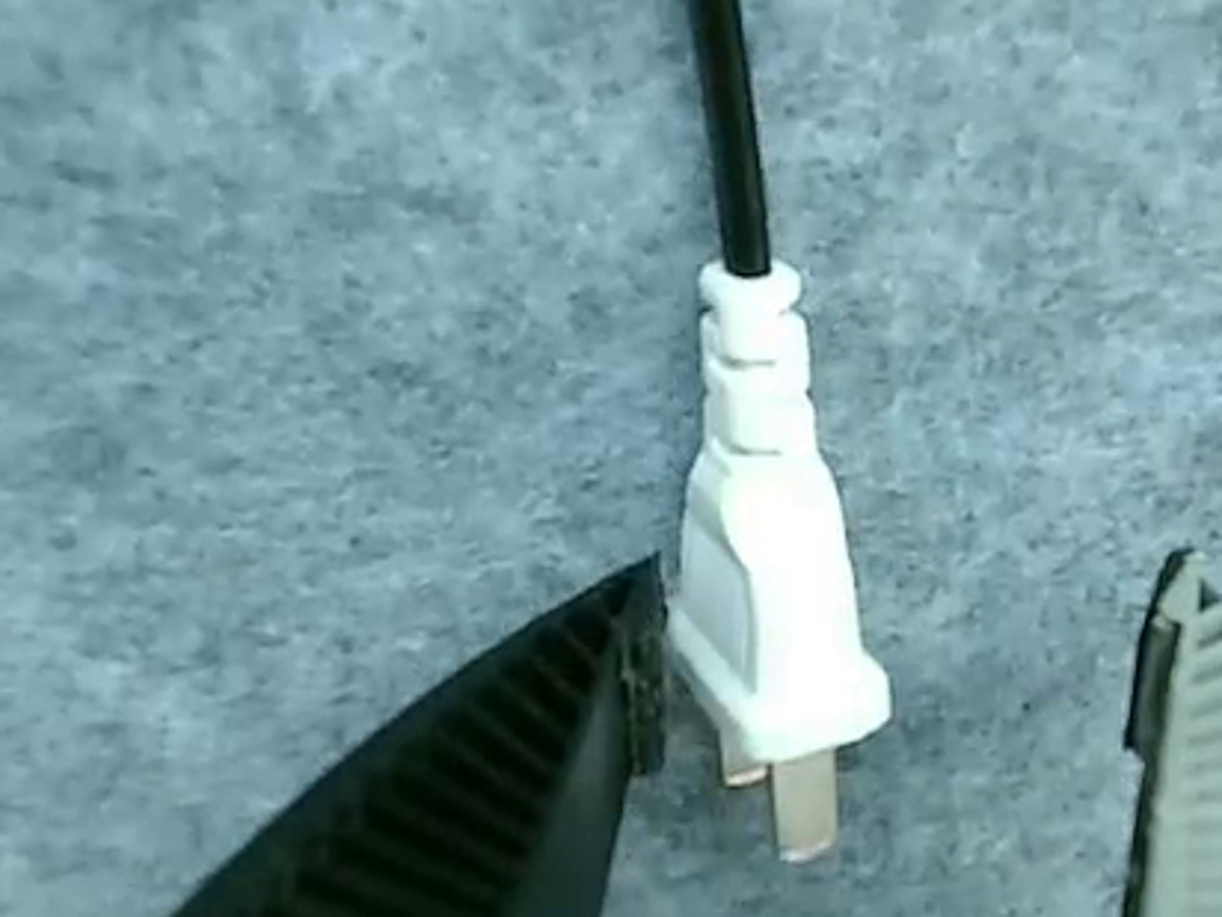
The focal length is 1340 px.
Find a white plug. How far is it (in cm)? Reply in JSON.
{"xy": [763, 615], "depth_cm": 11.4}
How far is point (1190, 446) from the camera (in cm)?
12.7
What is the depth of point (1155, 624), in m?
0.12
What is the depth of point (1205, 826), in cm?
9.1
